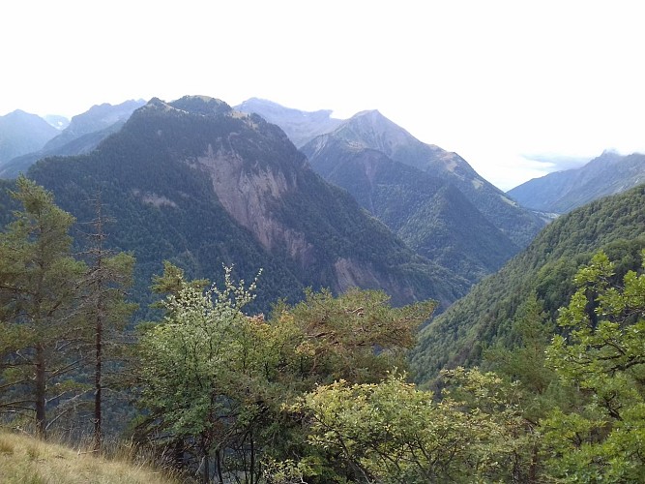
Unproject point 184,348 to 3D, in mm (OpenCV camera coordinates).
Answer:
(-3911, 3022, 11820)

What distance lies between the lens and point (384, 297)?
16.8 m

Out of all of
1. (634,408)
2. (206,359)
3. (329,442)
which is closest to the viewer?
(634,408)

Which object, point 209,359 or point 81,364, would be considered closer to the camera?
point 209,359

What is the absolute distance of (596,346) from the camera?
27.8 ft

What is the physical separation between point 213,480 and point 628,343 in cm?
1390

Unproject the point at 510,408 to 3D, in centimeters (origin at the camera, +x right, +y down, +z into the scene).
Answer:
(547, 483, 1218)

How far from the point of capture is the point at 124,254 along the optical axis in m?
24.4

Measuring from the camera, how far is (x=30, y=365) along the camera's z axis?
19953mm

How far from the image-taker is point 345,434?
843cm

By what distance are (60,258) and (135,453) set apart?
1250cm

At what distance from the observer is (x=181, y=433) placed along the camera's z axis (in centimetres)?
1180

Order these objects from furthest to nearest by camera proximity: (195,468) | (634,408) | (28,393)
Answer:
(28,393) → (195,468) → (634,408)

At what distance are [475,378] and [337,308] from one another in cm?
555

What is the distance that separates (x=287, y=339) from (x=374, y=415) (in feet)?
22.6

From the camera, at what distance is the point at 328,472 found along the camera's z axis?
11.7 meters

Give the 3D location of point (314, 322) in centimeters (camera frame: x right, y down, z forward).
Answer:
(-29, 306, 1584)

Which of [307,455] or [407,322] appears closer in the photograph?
[307,455]

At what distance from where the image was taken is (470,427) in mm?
9438

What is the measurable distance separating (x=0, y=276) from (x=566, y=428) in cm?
2269

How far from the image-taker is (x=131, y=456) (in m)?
10.4

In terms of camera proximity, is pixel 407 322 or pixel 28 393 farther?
pixel 28 393

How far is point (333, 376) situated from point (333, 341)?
1569 mm
